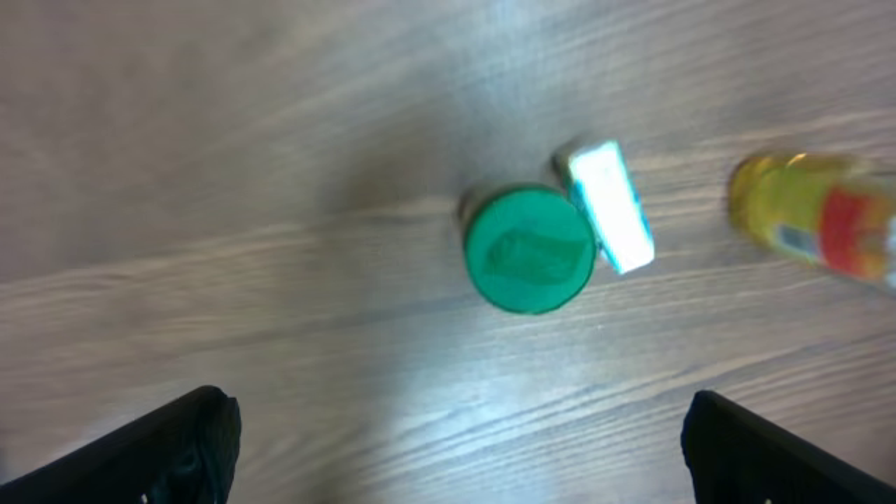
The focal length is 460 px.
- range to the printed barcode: 10 inches
